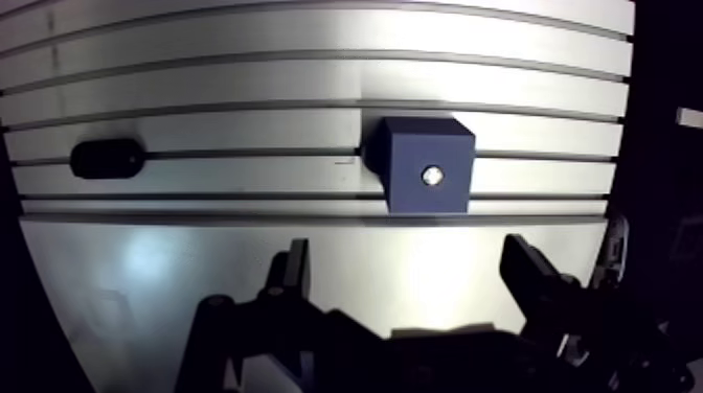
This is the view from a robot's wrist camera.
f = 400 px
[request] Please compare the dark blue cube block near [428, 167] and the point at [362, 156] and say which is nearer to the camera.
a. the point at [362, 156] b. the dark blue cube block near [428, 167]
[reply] b
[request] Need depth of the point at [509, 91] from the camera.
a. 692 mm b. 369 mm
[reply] b
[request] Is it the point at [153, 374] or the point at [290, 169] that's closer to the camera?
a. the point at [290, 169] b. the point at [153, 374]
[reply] a
